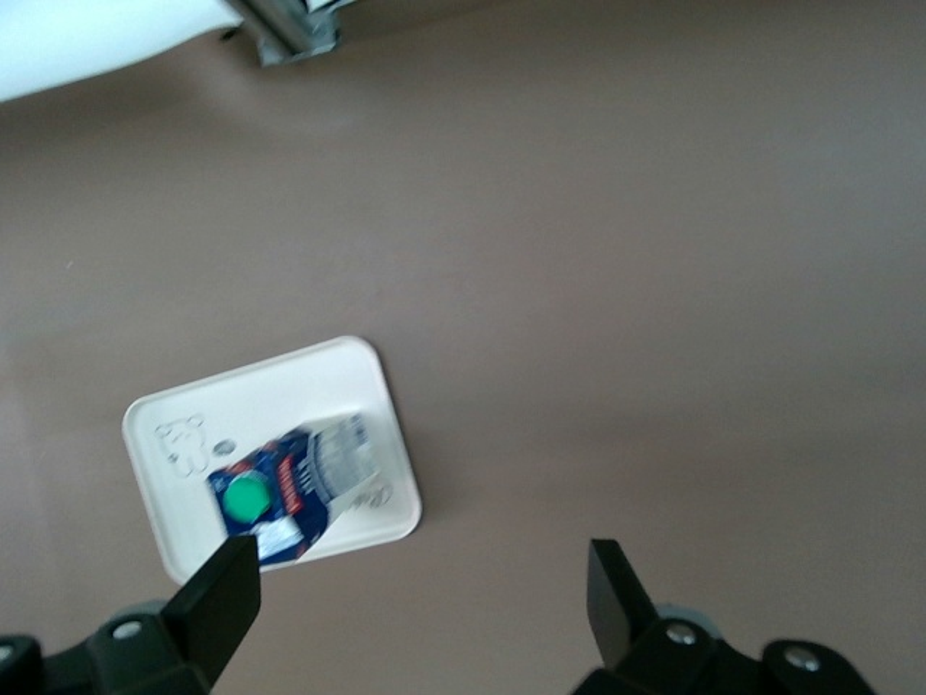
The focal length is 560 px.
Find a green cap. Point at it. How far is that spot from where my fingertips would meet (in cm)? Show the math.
Where the fingertips would meet: pixel (429, 553), depth ≈ 16.4 cm
Green cap: pixel (246, 500), depth ≈ 41.5 cm
Ahead = object depth - fingertip depth = 41.5 - 16.4 = 25.1 cm
Right of the fingertips ≈ -15.3 cm
Down from the fingertips ≈ 5.2 cm
Distance = √(ahead² + right² + down²) = √(25.1² + (-15.3)² + 5.2²) = 29.9 cm
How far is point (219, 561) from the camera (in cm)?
13.3
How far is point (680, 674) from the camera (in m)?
0.09
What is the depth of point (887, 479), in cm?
52.7
